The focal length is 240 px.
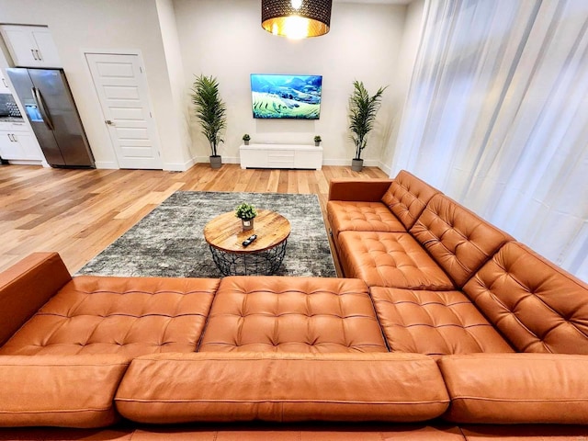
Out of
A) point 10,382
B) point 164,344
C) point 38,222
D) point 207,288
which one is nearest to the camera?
point 10,382

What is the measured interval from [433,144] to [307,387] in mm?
3119

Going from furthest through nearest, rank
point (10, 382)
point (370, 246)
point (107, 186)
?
point (107, 186) → point (370, 246) → point (10, 382)

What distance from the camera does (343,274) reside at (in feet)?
7.03

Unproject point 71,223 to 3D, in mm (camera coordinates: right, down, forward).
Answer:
(-2696, 39, 2896)

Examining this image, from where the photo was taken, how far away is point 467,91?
93.4 inches

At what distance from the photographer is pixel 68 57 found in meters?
4.12

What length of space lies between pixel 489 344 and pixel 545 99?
1.66m

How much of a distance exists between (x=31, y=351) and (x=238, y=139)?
486cm

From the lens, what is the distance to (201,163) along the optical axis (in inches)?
212

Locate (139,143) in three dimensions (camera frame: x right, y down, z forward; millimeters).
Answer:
(-3049, -1511, 4715)

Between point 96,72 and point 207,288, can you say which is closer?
point 207,288

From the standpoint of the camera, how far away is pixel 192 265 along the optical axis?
2.26 meters

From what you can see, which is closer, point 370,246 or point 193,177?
point 370,246

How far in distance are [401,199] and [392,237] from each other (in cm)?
56

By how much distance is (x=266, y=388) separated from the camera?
2.06 ft

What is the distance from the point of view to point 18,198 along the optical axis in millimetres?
3451

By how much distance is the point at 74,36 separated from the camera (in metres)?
4.00

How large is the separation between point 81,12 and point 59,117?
70.2 inches

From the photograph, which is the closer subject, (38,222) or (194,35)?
(38,222)

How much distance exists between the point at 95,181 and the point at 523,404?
18.3 ft

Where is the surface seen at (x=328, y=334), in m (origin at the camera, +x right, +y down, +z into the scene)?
(0.17, 0.55, 1.15)

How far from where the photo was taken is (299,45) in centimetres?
461
